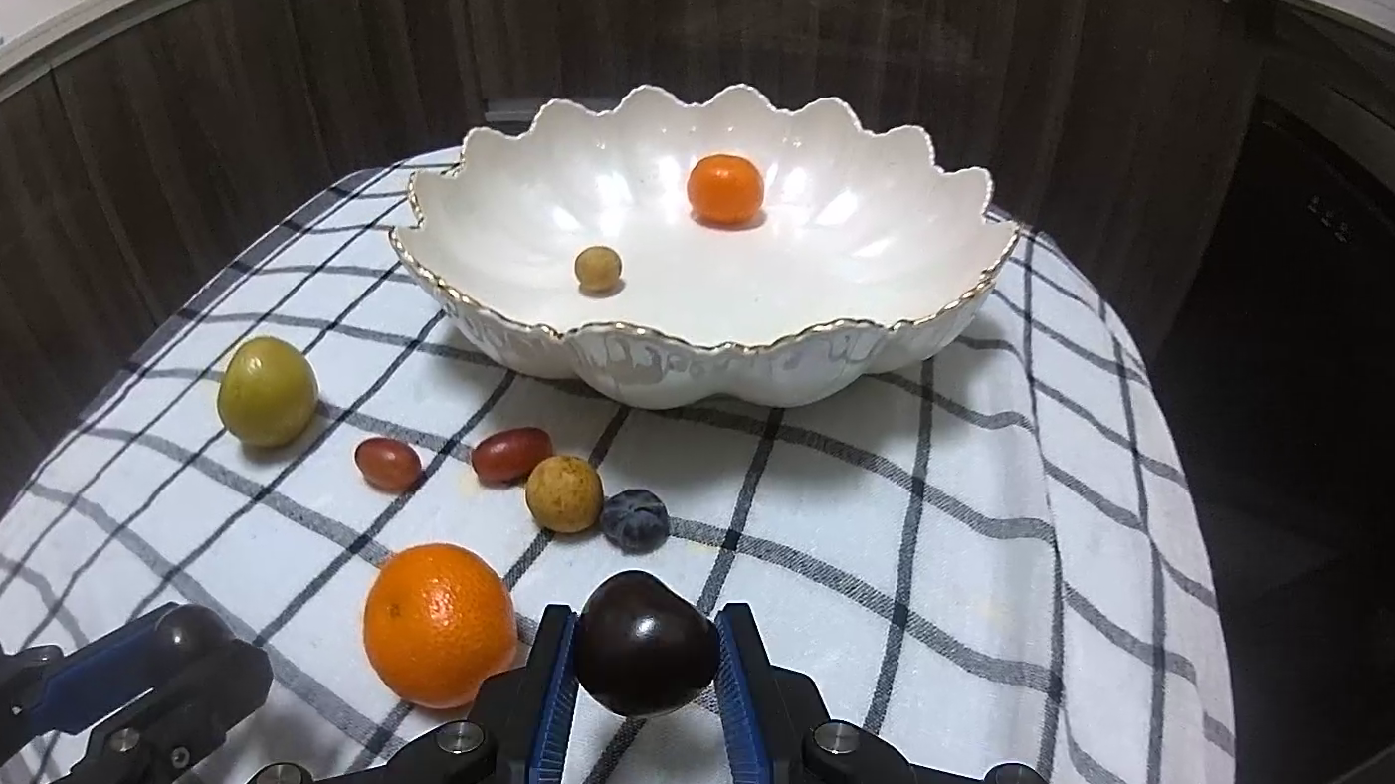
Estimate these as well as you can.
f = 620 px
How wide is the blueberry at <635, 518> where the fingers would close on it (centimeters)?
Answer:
2.3 centimeters
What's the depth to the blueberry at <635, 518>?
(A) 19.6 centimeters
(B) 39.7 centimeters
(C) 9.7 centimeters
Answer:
(A) 19.6 centimeters
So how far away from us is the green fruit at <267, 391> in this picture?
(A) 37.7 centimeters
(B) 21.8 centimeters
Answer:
(B) 21.8 centimeters
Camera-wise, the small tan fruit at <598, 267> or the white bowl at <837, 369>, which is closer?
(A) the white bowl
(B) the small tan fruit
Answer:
(A) the white bowl
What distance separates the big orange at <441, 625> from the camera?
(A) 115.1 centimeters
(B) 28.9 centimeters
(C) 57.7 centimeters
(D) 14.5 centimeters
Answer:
(D) 14.5 centimeters
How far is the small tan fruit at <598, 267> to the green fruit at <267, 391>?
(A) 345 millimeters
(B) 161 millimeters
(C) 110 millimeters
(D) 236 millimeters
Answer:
(B) 161 millimeters
